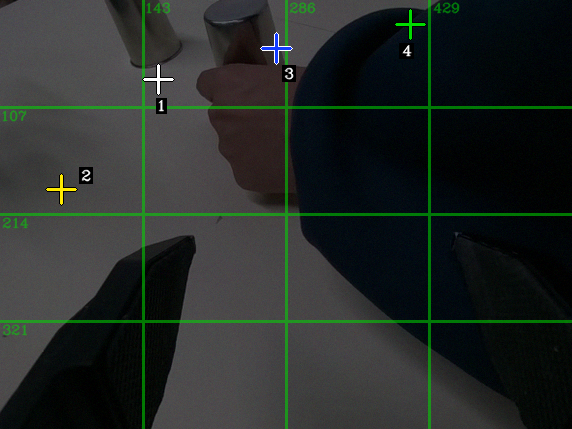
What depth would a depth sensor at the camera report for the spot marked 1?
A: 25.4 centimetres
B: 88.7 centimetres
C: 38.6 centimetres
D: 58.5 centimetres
C
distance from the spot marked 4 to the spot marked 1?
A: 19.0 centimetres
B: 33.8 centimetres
B
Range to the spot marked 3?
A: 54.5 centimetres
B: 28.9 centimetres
B
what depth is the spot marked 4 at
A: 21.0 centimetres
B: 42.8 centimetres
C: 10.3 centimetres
C
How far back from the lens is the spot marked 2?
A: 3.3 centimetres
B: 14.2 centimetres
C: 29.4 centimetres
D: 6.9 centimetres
C
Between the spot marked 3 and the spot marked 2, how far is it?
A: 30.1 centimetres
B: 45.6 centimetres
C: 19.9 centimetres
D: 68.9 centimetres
C
